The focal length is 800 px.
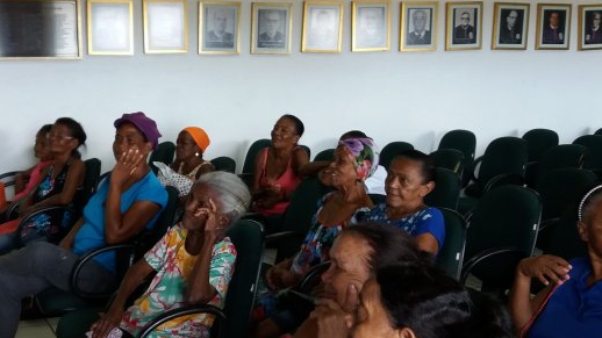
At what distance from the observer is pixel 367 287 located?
1.52 metres

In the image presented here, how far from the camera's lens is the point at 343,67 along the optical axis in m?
6.56

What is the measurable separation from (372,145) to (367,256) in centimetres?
175

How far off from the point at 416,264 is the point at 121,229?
81.7 inches

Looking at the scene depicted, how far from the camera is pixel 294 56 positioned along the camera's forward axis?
6.36 meters

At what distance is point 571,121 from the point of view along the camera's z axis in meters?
7.57

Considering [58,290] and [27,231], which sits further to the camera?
[27,231]

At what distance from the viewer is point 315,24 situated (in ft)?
20.9

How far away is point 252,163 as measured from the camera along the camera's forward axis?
19.4 ft

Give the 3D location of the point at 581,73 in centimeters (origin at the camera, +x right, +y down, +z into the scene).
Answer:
(248, -84, 756)

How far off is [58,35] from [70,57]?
0.56 feet

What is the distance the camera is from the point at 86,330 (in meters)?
2.87

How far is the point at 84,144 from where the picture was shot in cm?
539

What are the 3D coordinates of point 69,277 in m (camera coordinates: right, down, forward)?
(-1.00, 0.46, 3.35)

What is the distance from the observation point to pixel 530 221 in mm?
3592

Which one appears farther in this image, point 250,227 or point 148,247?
point 148,247

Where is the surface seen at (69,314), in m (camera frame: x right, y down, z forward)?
(-0.90, 0.57, 3.03)

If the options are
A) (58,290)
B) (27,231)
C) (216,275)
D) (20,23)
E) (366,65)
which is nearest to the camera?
(216,275)

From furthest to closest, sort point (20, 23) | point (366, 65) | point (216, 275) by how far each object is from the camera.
point (366, 65), point (20, 23), point (216, 275)

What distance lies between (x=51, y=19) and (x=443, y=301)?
4.70 metres

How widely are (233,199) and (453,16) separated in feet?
15.3

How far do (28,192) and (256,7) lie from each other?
89.6 inches

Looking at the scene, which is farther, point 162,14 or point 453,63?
point 453,63
